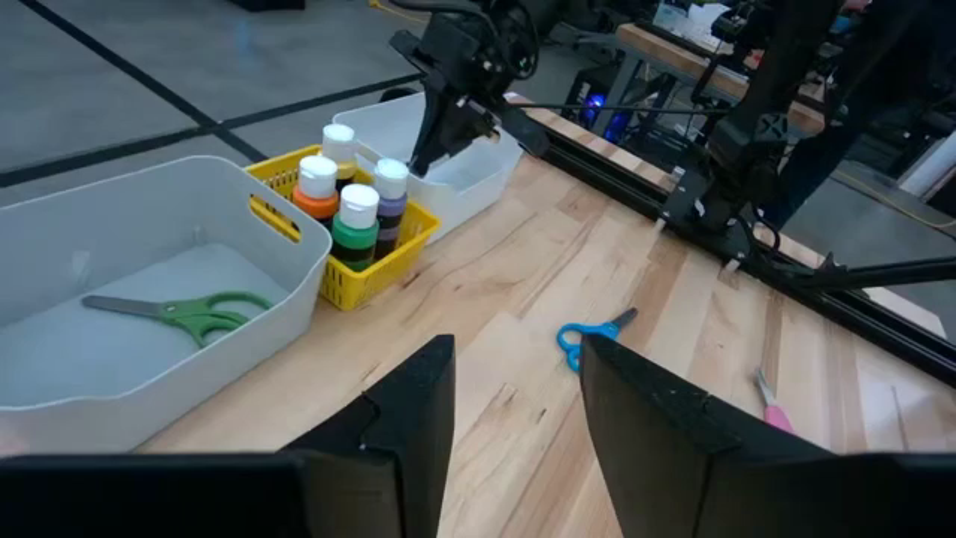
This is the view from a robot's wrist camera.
Would the tool's pointing direction hit within 4cm of the cap at <360, 196>?

nope

Hey, is the yellow basket at <350, 286> within 10cm of your fingertips right now?

nope

Measured only along the gripper's pointing direction, how far away from the fingertips is the cap at <360, 196>?

approx. 24.7cm

